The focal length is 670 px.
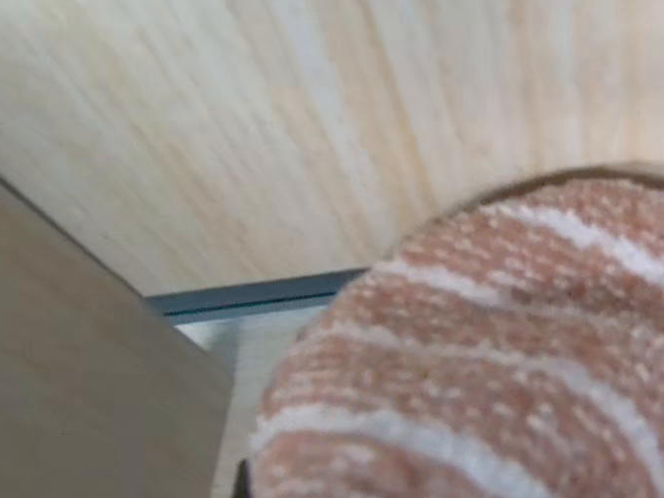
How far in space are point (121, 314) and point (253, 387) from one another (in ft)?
0.116

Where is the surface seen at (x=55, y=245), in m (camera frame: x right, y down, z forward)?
(-0.038, 0.000, 0.120)

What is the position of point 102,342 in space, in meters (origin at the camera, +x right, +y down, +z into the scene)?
(-0.034, 0.014, 0.125)

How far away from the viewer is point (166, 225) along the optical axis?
0.122m

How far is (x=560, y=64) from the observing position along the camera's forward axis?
8.4cm

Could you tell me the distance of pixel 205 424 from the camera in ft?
0.478

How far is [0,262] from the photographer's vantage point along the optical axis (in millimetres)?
111

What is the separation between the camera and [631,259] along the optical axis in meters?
0.079

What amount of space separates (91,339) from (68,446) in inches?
0.61

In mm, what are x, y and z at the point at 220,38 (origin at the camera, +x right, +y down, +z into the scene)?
(-12, -23, 91)

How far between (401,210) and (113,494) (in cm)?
6.3

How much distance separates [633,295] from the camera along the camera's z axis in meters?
0.077

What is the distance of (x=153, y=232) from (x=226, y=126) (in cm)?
2.9

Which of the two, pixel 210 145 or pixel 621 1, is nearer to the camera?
pixel 621 1

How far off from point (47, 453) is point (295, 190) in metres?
0.050

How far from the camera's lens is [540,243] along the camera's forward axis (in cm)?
8.5

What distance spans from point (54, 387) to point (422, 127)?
65 mm

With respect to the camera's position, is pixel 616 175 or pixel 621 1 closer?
pixel 621 1

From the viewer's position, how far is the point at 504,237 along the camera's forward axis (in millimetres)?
88

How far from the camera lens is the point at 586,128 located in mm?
91
